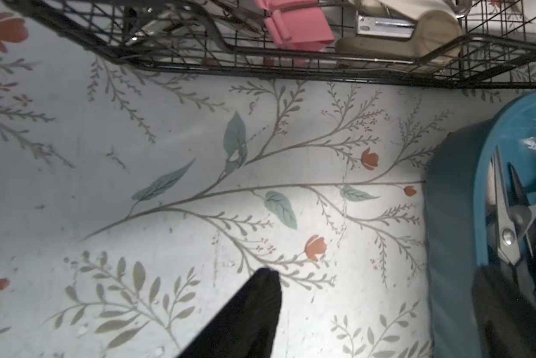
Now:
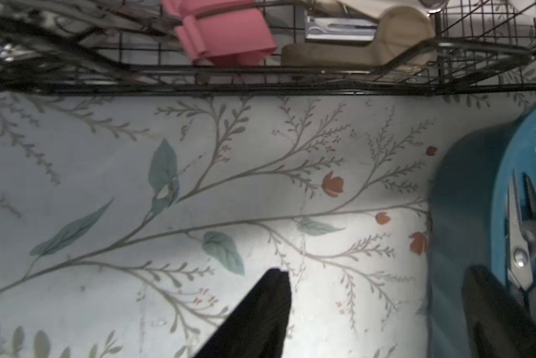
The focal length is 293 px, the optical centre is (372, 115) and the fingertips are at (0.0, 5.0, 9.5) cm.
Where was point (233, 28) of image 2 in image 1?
[304, 22]
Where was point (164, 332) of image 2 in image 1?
[232, 271]
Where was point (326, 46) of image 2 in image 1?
[375, 40]
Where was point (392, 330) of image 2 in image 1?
[416, 287]
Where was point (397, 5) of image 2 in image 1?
[433, 9]
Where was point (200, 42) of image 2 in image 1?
[286, 31]
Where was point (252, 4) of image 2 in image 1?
[318, 3]
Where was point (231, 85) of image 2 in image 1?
[292, 70]
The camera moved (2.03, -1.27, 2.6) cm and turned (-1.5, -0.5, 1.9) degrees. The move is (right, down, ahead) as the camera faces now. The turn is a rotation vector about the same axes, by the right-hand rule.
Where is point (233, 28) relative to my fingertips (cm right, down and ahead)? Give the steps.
Same point in image 1: (304, 22)
Lens distortion: small
With the camera's turn undone = (304, 22) rotated by (1.5, 0.5, -1.9) degrees = (303, 16)
Parallax in x = 303 - 233 = 70 px
Pixels from centre = 303 - 372 = -69 px
Depth = (focal length · move right - pixels from centre · move ahead) / parallax = (293 · 2.03 - (-69) · 2.6) / 70 = (594.79 - (-179.4)) / 70 = 774.19 / 70 = 11.1 cm
Right of the camera ≈ -5.3 cm
Down from the camera ≈ -3.1 cm
Offset = (right, down, depth) - fingertips = (-5.3, -3.1, 11.1) - (0.0, 5.0, 9.5) = (-5.3, -8.1, 1.6) cm
Between the fingers? no
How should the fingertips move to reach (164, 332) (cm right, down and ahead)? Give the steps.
Same point in image 1: (232, 271)
Lens distortion: small
With the camera's turn undone = (232, 271) rotated by (1.5, 0.5, -1.9) degrees = (242, 265)
Parallax in x = 242 - 164 = 78 px
Pixels from centre = 242 - 372 = -130 px
Depth = (focal length · move right - pixels from centre · move ahead) / parallax = (293 · 2.03 - (-130) · 2.6) / 78 = (594.79 - (-338)) / 78 = 932.79 / 78 = 12.0 cm
Right of the camera ≈ -8.6 cm
Down from the camera ≈ 8.4 cm
Offset = (right, down, depth) - fingertips = (-8.6, 8.4, 12.0) - (0.0, 5.0, 9.5) = (-8.6, 3.4, 2.5) cm
Between the fingers? no
